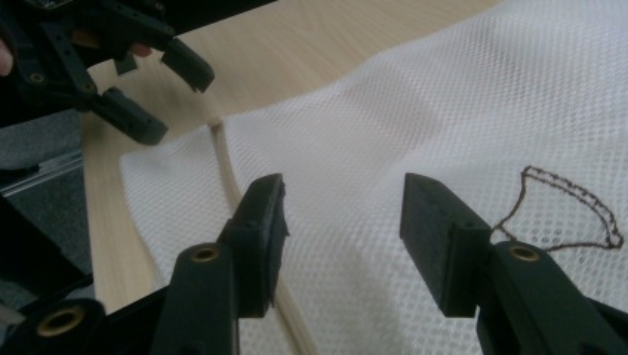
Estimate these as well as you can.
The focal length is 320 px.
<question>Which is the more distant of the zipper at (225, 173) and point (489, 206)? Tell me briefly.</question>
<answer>The zipper at (225, 173), I'd say.</answer>
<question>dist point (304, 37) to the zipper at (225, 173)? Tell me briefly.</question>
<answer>Straight line: 177 mm.</answer>
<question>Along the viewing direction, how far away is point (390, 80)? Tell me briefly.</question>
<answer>Looks like 263 mm.</answer>
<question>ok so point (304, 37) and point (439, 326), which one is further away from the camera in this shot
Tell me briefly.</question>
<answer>It would be point (304, 37).</answer>
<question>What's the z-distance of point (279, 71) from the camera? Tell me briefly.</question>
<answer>About 295 mm from the camera.</answer>
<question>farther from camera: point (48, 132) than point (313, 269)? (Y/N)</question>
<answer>Y</answer>
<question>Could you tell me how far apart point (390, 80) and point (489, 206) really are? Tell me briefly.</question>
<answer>They're about 141 mm apart.</answer>
